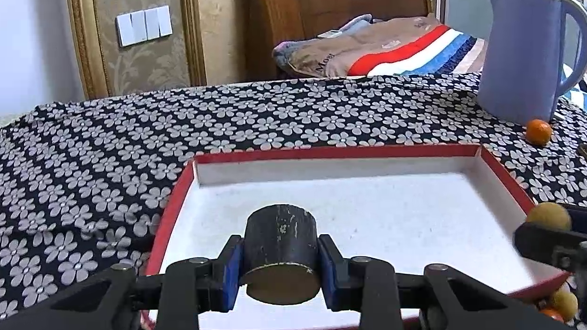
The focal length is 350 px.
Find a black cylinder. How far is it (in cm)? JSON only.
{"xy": [280, 246], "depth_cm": 13.0}
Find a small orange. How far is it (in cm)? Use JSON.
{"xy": [538, 132], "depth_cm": 41.9}
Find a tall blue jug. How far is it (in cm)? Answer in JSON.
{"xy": [527, 54], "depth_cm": 45.0}
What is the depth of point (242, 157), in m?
0.347
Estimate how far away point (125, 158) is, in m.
0.431
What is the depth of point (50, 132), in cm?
50.1
